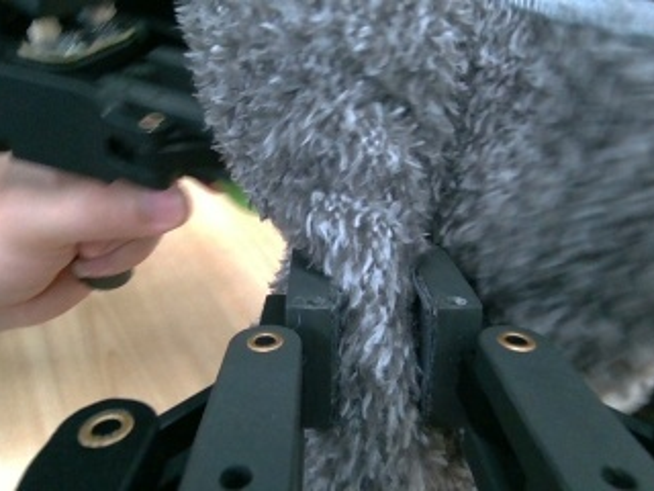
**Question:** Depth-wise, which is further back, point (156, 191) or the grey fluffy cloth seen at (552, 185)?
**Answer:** Point (156, 191) sits farther back.

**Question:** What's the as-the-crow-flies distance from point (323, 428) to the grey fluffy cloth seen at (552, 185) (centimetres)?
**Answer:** The distance is about 6.2 centimetres.

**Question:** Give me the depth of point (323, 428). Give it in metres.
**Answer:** About 0.078 metres.

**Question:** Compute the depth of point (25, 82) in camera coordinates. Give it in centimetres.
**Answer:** It's about 12.8 centimetres away.

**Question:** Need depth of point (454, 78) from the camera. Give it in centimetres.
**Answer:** The camera is 8.1 centimetres from point (454, 78).

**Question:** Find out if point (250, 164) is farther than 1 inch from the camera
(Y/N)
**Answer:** Y

